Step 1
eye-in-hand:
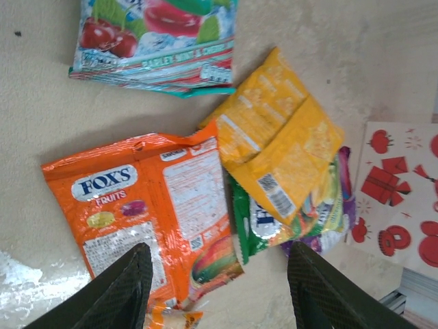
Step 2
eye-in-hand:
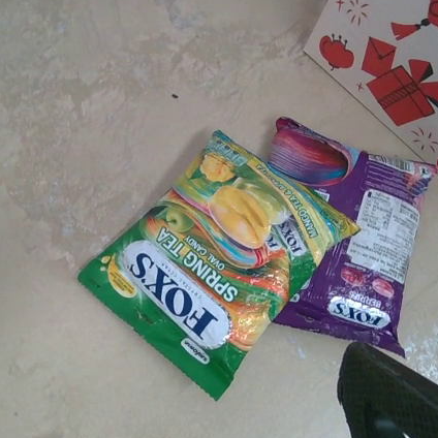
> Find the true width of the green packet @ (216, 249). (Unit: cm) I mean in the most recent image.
About 15.6 cm.
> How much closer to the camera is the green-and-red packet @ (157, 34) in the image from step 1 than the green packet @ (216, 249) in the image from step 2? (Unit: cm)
10.5 cm.
